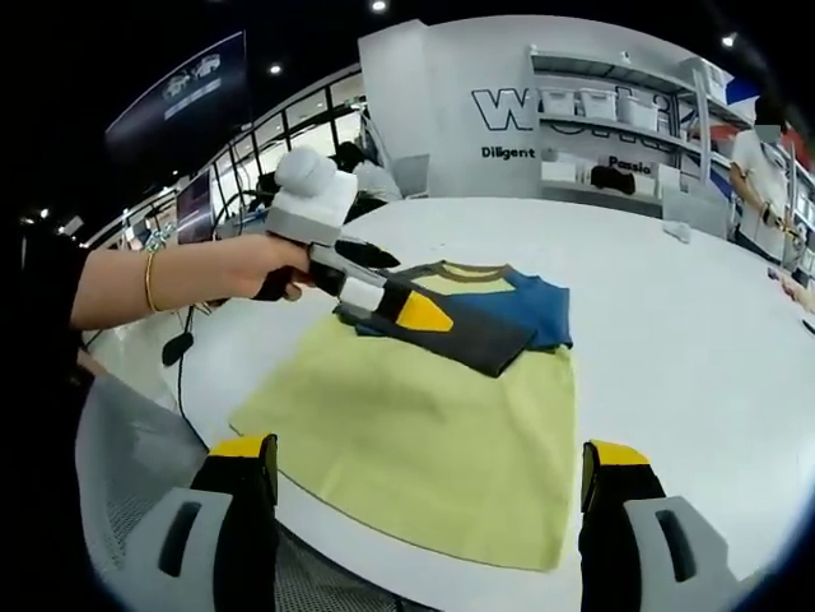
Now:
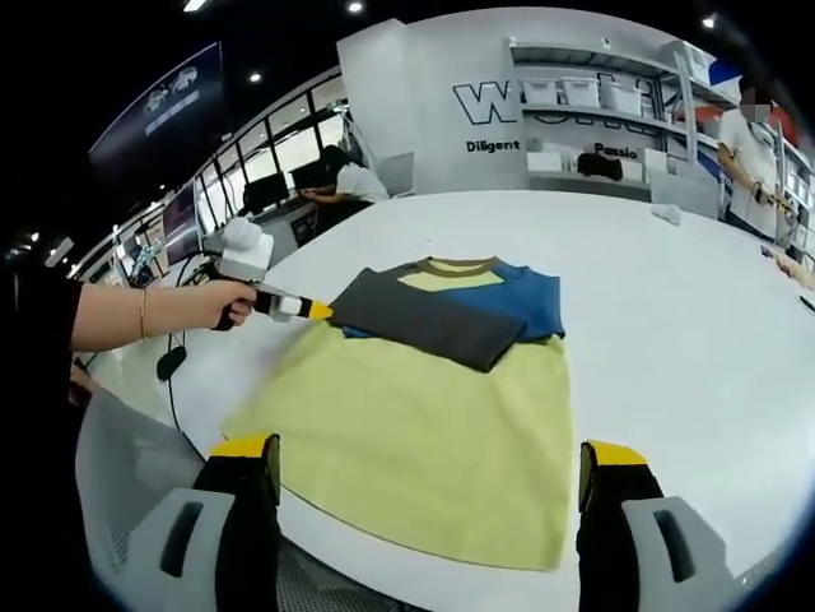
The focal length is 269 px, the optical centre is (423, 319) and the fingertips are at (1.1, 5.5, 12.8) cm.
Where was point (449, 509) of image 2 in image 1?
[454, 508]
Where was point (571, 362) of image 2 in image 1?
[577, 372]
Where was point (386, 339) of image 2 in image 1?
[398, 339]
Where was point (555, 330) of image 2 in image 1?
[563, 340]
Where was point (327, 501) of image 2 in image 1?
[334, 495]
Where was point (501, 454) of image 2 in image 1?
[506, 457]
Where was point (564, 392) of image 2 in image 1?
[570, 400]
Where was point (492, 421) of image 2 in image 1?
[499, 425]
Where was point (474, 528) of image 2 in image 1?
[477, 527]
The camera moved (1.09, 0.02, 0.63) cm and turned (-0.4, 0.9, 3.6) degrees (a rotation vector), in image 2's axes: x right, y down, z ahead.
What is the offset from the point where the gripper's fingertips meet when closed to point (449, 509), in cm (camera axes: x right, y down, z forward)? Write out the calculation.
Same point in image 1: (454, 508)
Lens distortion: too large to triangulate
Depth ≈ 16.3 cm
Right of the camera ≈ 2.0 cm
Down from the camera ≈ 14.1 cm
Offset = (right, down, depth) − fingertips = (2.0, 14.1, 16.3) − (1.1, 5.5, 12.8) = (0.9, 8.6, 3.5) cm
Between the fingers? no
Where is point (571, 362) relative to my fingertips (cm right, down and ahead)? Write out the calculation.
Same point in image 1: (577, 372)
Lens distortion: too large to triangulate
Depth ≈ 25.3 cm
Right of the camera ≈ 15.8 cm
Down from the camera ≈ 4.6 cm
Offset = (right, down, depth) − fingertips = (15.8, 4.6, 25.3) − (1.1, 5.5, 12.8) = (14.7, -0.9, 12.5) cm
Between the fingers? no
